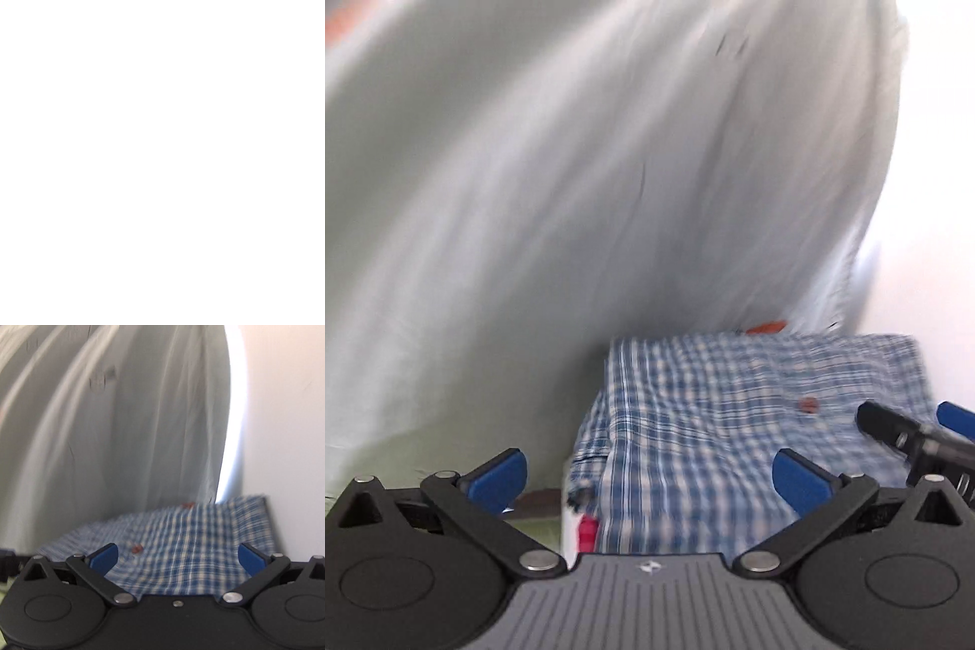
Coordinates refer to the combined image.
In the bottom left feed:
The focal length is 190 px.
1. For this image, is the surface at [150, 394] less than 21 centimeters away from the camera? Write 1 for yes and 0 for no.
0
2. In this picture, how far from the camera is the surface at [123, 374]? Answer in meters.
It's about 0.263 meters away.
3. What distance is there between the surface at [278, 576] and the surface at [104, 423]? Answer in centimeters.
30.0 centimeters
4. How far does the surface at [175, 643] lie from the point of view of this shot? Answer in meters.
I'd say 0.036 meters.
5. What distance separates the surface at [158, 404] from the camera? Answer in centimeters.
Approximately 27.5 centimeters.
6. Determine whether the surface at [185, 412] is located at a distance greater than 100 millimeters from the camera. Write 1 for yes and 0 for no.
1
